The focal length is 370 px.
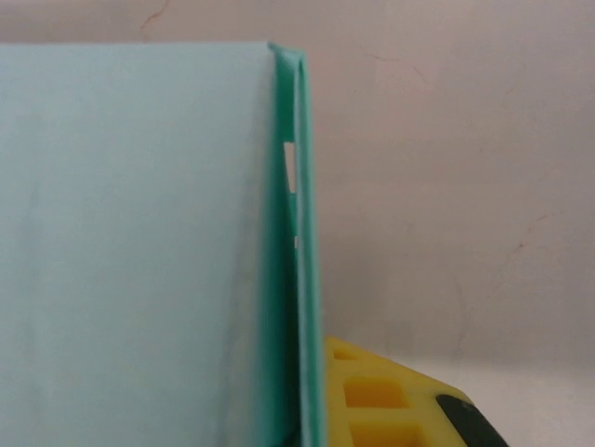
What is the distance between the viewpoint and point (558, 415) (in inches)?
4.66

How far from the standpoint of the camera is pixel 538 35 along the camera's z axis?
0.133 meters

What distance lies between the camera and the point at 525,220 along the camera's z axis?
0.415 ft

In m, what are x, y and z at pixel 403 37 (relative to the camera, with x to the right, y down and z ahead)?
(0.042, -0.072, 0.140)

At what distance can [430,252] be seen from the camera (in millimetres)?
129

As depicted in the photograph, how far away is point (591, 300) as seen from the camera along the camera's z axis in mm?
121

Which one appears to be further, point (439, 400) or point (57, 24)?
point (57, 24)

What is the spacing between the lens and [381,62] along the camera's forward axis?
0.140 meters

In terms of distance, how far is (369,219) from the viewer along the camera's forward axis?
5.26 inches

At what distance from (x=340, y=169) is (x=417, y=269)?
0.046 metres

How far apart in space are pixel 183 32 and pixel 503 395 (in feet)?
0.601

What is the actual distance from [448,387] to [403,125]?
0.319 feet

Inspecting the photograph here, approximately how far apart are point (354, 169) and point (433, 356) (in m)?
0.071

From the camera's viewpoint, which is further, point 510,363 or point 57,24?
point 57,24

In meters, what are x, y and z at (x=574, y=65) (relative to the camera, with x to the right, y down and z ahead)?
(0.100, -0.057, 0.131)

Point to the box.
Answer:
[139, 251]

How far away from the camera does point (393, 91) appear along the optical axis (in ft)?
0.453
